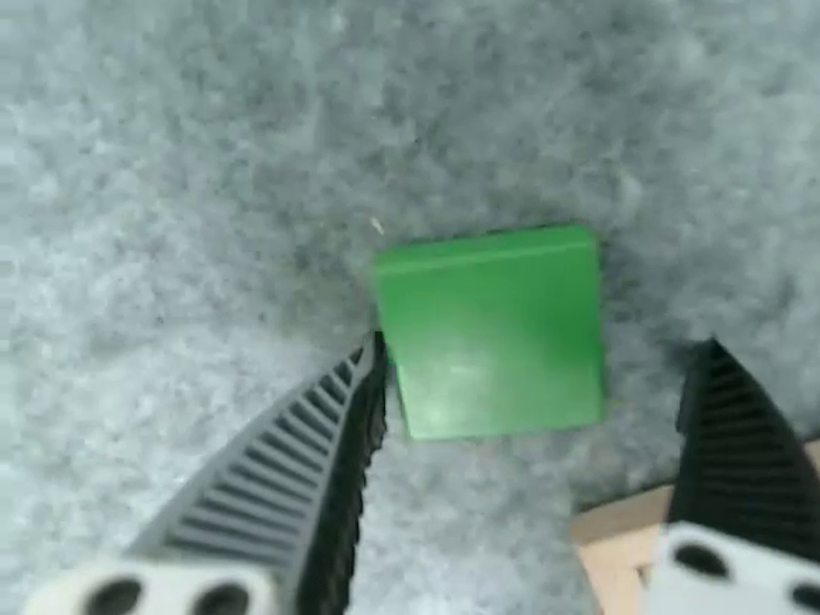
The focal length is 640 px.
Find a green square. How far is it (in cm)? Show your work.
Pixel: (489, 318)
Opposite edges: (389, 346), (599, 323)
Span in pixels = √((599 − 389)² + (346 − 323)²) = 211 px
Actual span ≈ 3.5 cm
Depth = focal length × actual span ÷ span in pixels = 640 × 3.5 ÷ 211 = 10.6 cm
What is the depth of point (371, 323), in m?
0.113
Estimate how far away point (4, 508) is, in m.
0.128
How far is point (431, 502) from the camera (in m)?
0.125
